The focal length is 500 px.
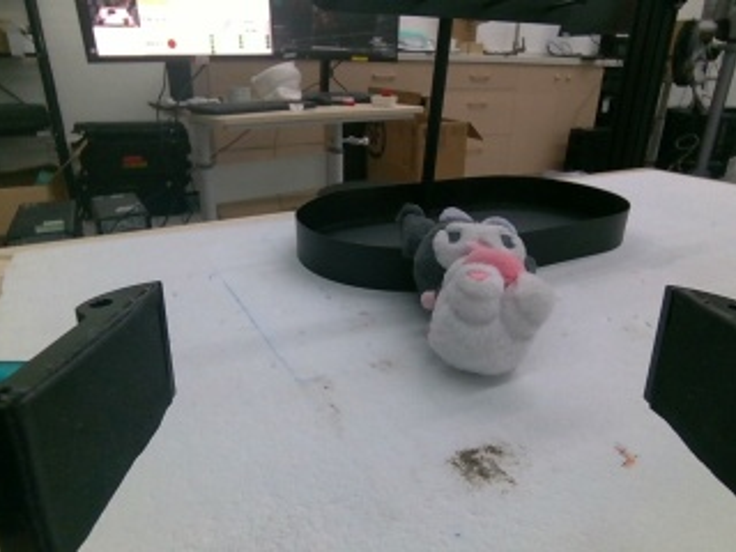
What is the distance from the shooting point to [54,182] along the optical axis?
218.9cm

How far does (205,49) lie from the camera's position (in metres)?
1.588

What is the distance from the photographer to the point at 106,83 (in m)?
2.661

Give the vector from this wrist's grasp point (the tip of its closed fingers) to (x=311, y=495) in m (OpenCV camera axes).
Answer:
(-0.027, 0.067, 0.054)

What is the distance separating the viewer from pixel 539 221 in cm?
47.2

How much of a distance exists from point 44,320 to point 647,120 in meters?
2.878

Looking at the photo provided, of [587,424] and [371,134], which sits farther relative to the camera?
[371,134]

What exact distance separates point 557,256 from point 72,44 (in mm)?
2964

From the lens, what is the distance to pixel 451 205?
0.498 m

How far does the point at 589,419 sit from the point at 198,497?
15.6cm

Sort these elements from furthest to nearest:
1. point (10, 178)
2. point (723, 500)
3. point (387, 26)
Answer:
point (10, 178) → point (387, 26) → point (723, 500)

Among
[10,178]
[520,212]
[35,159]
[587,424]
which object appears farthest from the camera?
[35,159]

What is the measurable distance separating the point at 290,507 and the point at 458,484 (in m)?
0.058

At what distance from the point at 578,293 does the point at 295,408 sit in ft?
0.685

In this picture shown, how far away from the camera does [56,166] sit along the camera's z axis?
239.6 cm

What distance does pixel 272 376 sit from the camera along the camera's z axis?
23.3 centimetres

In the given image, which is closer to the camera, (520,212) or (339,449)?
(339,449)

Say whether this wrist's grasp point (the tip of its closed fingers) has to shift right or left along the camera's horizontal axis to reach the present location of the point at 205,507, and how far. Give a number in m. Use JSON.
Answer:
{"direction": "left", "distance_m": 0.061}

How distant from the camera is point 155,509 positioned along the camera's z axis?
0.526ft

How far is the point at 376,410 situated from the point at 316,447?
3.3 centimetres

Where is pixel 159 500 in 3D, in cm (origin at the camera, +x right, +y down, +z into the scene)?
(-6.9, 7.5, 16.4)

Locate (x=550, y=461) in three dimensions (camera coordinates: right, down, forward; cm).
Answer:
(6.8, 6.9, 18.6)

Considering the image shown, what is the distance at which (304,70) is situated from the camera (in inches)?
88.16

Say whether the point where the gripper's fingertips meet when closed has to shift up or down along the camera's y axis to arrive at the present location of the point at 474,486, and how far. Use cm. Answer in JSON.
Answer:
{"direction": "down", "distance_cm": 6.6}

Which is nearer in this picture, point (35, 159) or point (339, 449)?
point (339, 449)

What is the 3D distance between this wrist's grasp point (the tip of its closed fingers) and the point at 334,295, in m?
0.206

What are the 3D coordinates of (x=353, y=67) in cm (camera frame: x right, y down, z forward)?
(-7.3, -100.6, 240.7)
